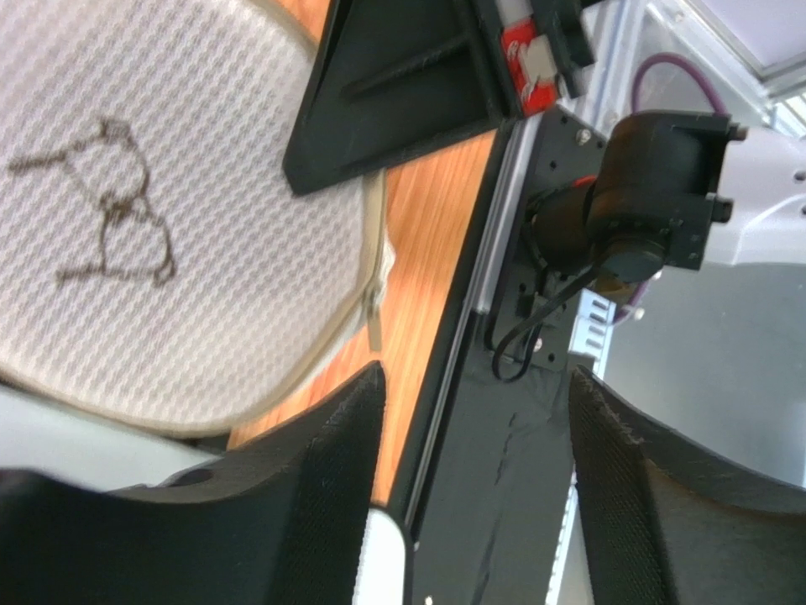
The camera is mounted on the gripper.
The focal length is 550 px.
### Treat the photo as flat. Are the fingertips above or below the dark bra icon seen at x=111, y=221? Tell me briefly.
In the photo, the fingertips are below the dark bra icon seen at x=111, y=221.

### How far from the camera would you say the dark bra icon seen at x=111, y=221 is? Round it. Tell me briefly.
Maybe 0.20 meters.

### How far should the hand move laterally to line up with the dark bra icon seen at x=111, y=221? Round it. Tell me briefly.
0.13 meters left.

